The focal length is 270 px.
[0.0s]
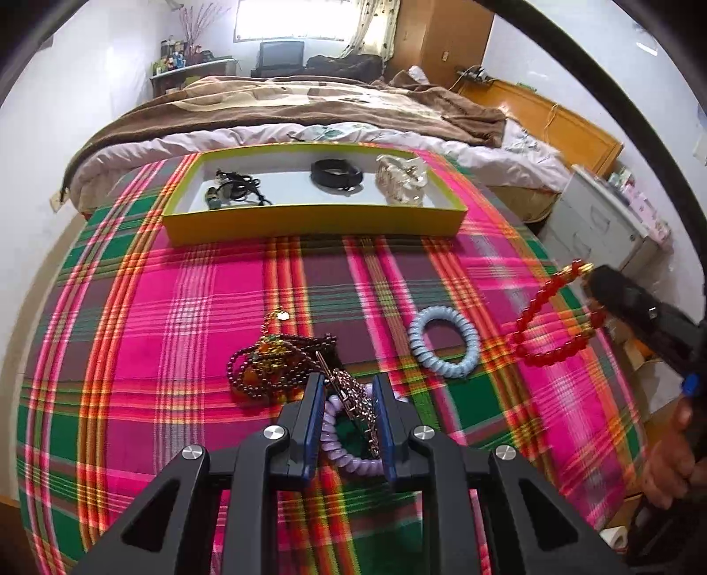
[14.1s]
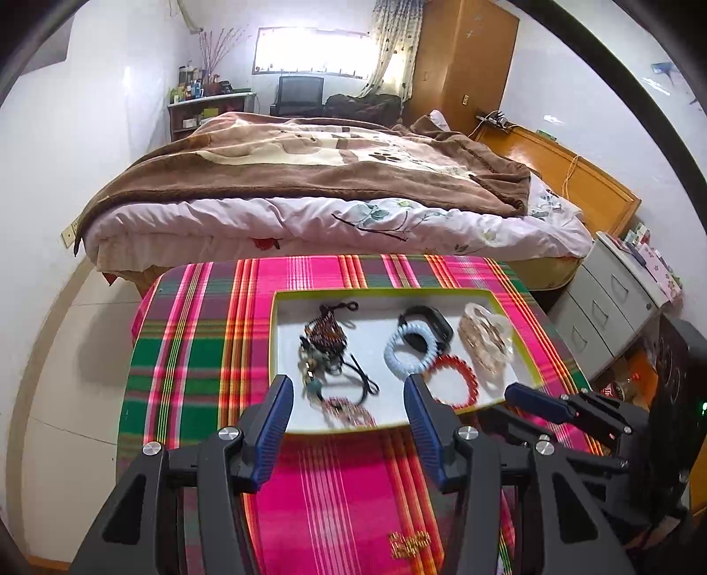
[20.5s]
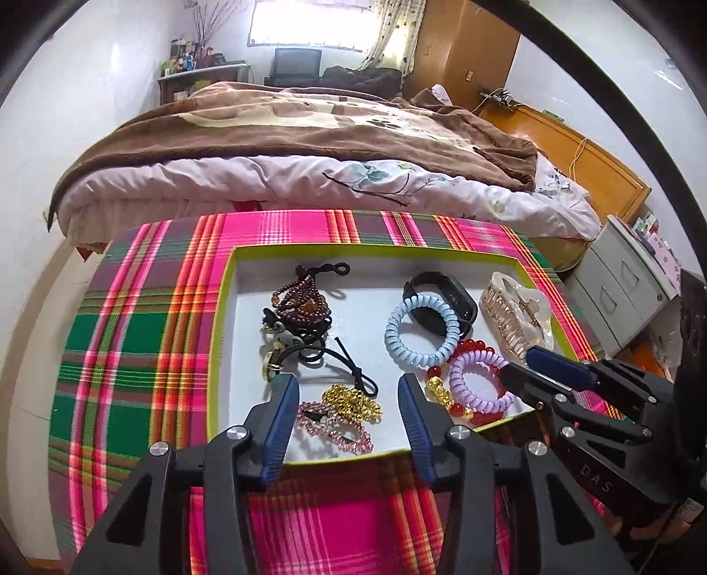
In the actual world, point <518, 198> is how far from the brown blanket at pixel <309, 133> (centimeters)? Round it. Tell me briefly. It comes to 65 cm.
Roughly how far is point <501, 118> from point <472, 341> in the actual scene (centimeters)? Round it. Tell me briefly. I'd say 212 cm.
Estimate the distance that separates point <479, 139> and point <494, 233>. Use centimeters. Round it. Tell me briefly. Just about 119 cm.
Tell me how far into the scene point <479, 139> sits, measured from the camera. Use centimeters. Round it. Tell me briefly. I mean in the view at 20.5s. Approximately 111 cm.
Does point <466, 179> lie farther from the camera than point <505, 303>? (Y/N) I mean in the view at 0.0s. Y
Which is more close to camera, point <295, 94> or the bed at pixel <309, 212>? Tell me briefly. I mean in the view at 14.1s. The bed at pixel <309, 212>.
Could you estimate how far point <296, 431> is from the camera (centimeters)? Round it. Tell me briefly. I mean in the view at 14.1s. Depth: 18 cm.
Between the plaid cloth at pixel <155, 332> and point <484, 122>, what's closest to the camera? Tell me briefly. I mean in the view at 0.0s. Pretty sure it's the plaid cloth at pixel <155, 332>.
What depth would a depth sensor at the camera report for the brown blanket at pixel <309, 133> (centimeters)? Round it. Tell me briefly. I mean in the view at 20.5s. I'd say 63 cm.
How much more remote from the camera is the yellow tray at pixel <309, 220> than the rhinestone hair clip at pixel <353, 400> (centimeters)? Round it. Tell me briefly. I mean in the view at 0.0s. Close to 8 cm.
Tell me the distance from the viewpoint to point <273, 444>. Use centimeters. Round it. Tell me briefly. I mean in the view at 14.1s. 9 cm from the camera.
